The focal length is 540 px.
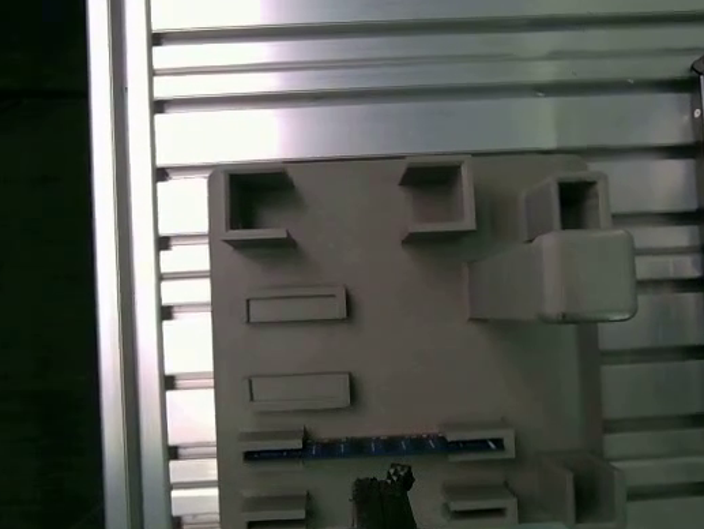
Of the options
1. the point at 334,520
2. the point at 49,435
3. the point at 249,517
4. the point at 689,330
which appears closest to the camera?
the point at 249,517

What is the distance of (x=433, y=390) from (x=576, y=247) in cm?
15.3

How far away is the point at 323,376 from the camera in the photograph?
288mm

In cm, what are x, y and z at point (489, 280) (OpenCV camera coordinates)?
(6.4, 0.7, 25.0)

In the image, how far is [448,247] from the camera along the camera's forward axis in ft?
0.996

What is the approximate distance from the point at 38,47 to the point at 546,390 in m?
1.204

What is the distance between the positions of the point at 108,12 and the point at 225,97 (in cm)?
8.4

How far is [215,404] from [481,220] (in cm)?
18.0

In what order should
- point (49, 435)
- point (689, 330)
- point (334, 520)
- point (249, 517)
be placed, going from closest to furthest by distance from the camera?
point (249, 517), point (334, 520), point (689, 330), point (49, 435)

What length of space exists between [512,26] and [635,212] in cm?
13.0

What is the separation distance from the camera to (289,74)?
31.5 centimetres

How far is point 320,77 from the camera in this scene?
0.315 m

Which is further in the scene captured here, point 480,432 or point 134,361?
point 134,361

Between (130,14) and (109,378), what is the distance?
8.24 inches

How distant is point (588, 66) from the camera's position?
0.321 m

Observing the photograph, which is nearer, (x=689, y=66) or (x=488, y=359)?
(x=488, y=359)

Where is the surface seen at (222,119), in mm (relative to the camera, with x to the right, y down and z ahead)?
(-74, -83, 311)

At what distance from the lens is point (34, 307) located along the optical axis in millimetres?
1069

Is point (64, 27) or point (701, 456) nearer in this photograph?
point (701, 456)

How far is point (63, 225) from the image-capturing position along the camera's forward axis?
1078 mm

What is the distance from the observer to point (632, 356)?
12.23 inches

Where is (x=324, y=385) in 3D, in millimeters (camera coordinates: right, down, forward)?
(-15, 65, 287)

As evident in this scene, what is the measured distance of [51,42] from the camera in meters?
1.096
